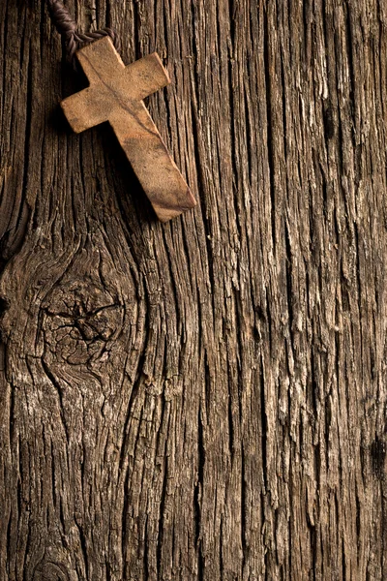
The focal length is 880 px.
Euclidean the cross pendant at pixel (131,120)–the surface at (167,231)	0.028 metres.
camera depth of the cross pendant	0.203 metres.
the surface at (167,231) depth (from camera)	0.213 metres.
